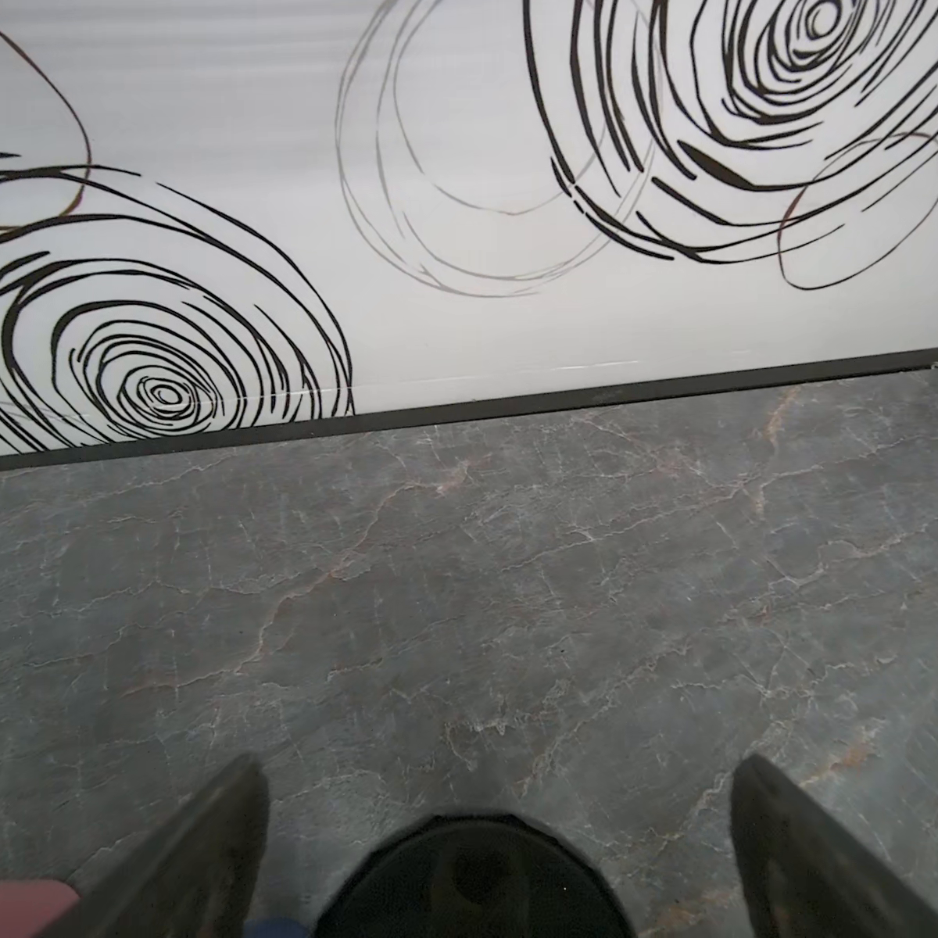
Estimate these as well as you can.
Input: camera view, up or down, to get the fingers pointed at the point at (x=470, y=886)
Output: down
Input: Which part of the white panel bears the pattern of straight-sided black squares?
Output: None; the black patterns are rounded swirls.
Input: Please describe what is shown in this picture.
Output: The picture shows a veined, stone-like surface meeting a white panel decorated with swirling line patterns, with a dark rounded object and two blurry gripper fingers at the bottom edge.
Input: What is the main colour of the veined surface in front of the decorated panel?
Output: The veined surface is mainly grey.
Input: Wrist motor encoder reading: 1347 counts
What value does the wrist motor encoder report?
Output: 1347 counts
